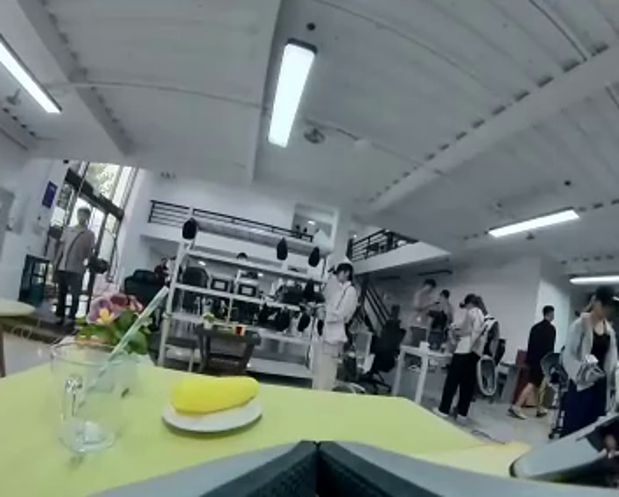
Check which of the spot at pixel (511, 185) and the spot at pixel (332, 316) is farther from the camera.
The spot at pixel (511, 185)
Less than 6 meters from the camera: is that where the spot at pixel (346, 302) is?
Yes
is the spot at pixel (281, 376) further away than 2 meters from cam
Yes
